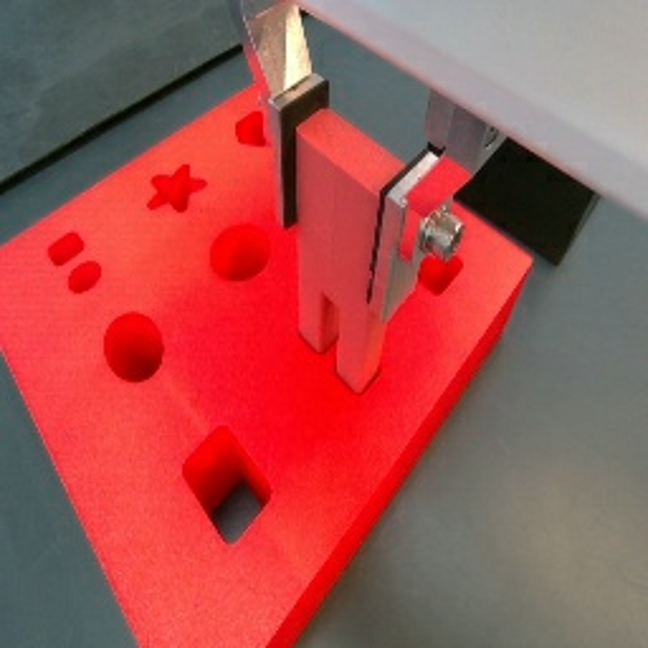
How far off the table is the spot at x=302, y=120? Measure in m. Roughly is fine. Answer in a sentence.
Its height is 0.13 m.
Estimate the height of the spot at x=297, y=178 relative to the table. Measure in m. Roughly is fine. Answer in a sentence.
It's 0.12 m up.
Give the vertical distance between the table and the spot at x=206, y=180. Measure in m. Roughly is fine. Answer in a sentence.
Its height is 0.05 m.
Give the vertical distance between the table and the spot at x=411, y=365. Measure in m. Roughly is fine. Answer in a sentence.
Its height is 0.05 m.
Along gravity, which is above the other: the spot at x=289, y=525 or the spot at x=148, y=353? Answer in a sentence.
It's the spot at x=289, y=525.
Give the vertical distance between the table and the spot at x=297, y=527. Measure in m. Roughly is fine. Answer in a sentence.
Its height is 0.05 m.
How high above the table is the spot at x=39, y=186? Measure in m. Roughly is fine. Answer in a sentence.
It's 0.00 m up.
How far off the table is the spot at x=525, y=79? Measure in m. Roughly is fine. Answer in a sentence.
It's 0.17 m up.
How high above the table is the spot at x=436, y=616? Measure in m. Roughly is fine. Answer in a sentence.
It's 0.00 m up.
